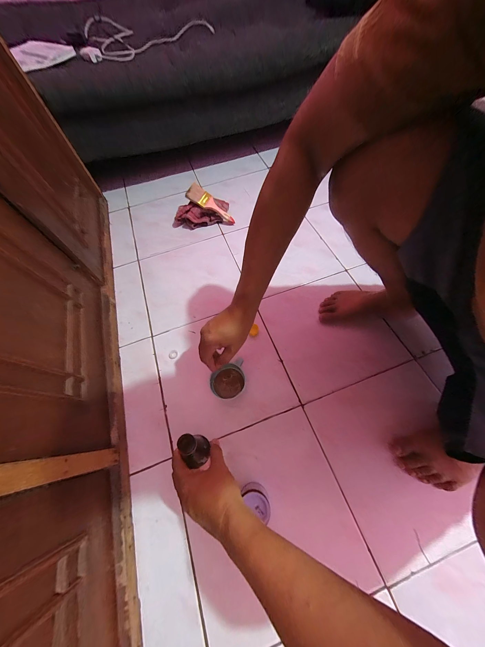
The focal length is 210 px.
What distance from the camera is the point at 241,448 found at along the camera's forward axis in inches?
17.75

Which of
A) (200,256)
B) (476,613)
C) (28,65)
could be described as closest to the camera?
(476,613)

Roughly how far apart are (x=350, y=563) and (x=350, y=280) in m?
0.62

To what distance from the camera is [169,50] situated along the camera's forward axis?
84.3cm

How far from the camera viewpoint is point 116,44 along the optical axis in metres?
0.80

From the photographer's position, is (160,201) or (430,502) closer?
(430,502)

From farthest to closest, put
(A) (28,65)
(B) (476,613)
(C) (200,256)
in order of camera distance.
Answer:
(A) (28,65) > (C) (200,256) > (B) (476,613)

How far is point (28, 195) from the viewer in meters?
0.45

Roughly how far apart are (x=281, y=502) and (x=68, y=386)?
0.46m

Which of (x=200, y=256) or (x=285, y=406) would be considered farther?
(x=200, y=256)

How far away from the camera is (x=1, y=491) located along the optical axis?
23.0 cm

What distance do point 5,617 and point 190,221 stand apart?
2.778 ft

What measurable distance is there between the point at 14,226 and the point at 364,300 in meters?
0.77

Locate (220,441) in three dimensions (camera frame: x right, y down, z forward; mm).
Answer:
(-46, 254, 455)

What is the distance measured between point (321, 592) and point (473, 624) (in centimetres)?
40.1

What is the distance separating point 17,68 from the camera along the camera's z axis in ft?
1.96

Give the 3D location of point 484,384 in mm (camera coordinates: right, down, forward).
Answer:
(318, 81, 278)

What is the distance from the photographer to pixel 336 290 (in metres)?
0.62

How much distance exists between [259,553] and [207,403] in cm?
30.8

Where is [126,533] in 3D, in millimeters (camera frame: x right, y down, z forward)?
(-211, 381, 384)

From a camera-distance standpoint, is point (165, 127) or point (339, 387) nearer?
point (339, 387)

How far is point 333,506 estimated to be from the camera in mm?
416

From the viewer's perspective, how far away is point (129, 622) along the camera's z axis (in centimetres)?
33.0
